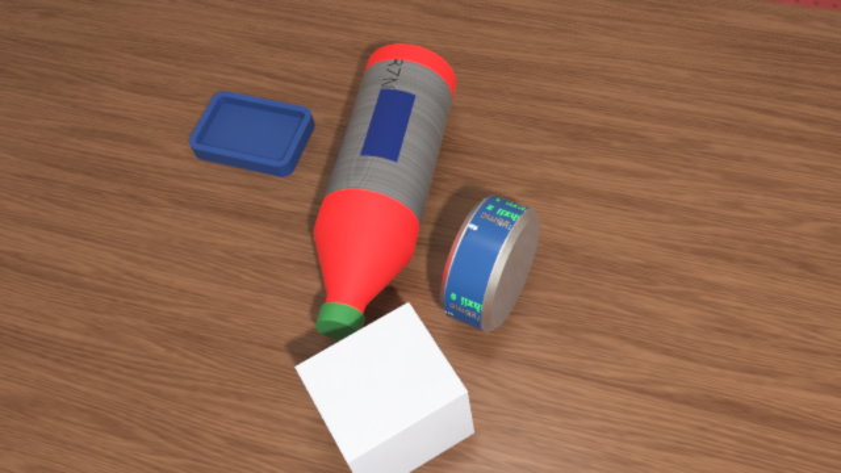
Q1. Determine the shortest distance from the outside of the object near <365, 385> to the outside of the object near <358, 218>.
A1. 1.6 centimeters

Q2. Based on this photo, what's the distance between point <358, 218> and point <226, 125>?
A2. 19.5 centimeters

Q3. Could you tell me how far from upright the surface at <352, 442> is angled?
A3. 90 degrees

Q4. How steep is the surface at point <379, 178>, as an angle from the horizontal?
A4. 14 degrees

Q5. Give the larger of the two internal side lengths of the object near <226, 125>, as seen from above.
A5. 7.7 centimeters

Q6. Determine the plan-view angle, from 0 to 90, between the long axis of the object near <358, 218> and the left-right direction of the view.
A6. 78 degrees

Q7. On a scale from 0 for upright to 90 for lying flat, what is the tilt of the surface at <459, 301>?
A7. 19 degrees

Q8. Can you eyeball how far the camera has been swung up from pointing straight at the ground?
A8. 32 degrees

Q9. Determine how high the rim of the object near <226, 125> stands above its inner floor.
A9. 0.9 centimeters

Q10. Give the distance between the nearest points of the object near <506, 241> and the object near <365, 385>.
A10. 2.1 centimeters

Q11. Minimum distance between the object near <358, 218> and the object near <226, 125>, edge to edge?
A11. 4.4 centimeters

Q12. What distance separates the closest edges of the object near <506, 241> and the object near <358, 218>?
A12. 3.7 centimeters

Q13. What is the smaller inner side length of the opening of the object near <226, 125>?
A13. 4.9 centimeters

